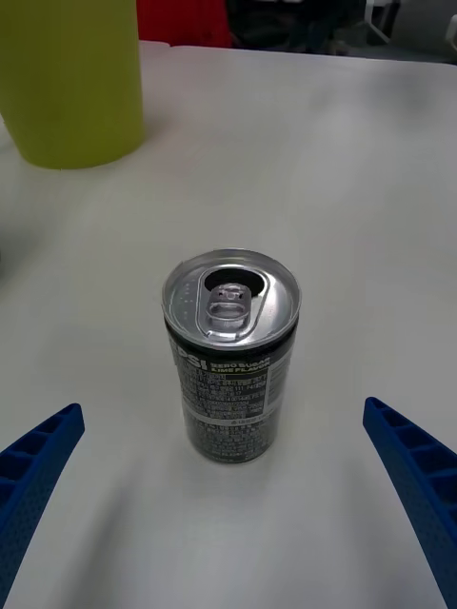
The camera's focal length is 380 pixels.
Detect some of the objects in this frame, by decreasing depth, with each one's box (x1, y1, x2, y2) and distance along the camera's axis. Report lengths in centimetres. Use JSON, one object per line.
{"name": "red object", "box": [136, 0, 231, 48], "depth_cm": 86.6}
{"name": "green container", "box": [0, 0, 144, 168], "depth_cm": 37.3}
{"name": "black soda can", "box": [163, 249, 301, 463], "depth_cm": 13.4}

